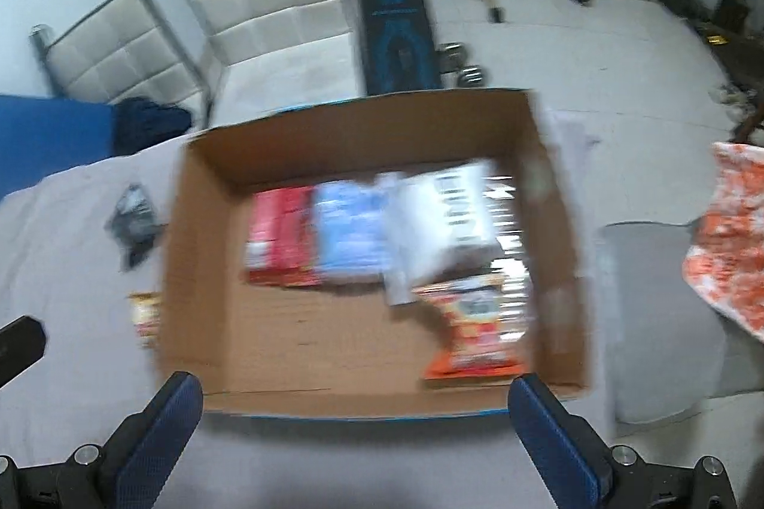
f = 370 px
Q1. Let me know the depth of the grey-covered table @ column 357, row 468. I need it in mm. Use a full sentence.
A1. Relative to the camera, the grey-covered table @ column 357, row 468 sits at a depth of 309 millimetres.

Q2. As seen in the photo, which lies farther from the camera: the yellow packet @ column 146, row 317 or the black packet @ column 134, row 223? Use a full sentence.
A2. Of the pair the yellow packet @ column 146, row 317 and the black packet @ column 134, row 223, the one farther out is the black packet.

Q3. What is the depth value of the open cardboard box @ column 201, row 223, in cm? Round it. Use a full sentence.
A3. The open cardboard box @ column 201, row 223 sits 35 centimetres from the camera.

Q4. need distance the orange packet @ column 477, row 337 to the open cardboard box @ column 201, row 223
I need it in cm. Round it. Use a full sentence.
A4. The real-world distance between the orange packet @ column 477, row 337 and the open cardboard box @ column 201, row 223 is approximately 28 centimetres.

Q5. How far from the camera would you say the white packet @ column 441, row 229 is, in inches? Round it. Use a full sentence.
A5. Looking through the camera, the white packet @ column 441, row 229 is about 12 inches away.

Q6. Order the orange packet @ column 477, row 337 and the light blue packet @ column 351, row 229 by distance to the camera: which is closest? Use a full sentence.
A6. Weighing the orange packet @ column 477, row 337 against the light blue packet @ column 351, row 229 for camera distance, the nearer is the orange packet.

